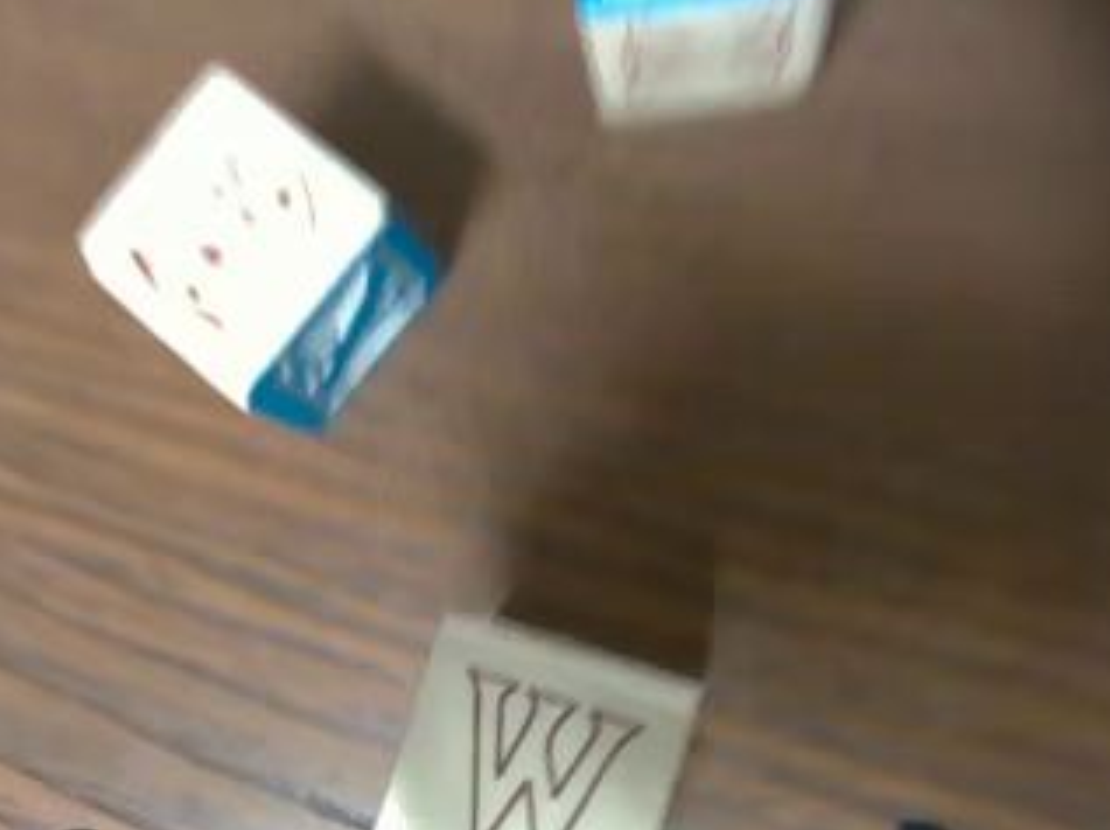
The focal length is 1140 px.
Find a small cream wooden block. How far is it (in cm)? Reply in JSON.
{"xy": [540, 761], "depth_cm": 12.9}
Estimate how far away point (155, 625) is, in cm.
17.1
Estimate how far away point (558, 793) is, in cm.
12.9
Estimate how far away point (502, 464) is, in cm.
16.3
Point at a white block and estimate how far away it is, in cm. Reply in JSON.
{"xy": [253, 250], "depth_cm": 14.2}
